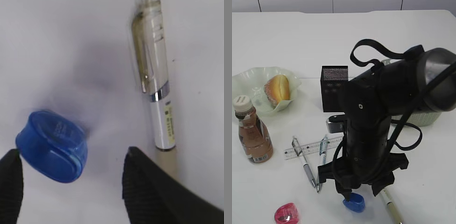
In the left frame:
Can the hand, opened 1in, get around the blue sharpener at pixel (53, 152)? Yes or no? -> No
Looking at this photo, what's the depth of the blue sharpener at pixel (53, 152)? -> About 13cm
